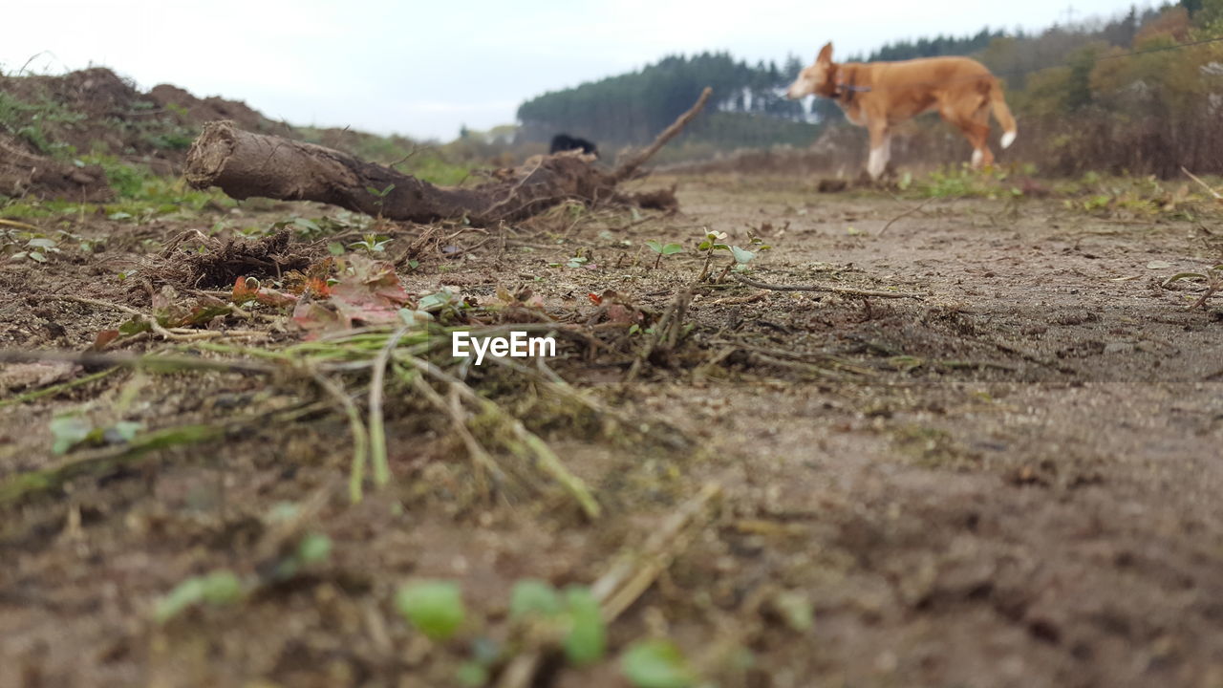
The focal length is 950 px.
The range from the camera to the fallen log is 1.2 m.
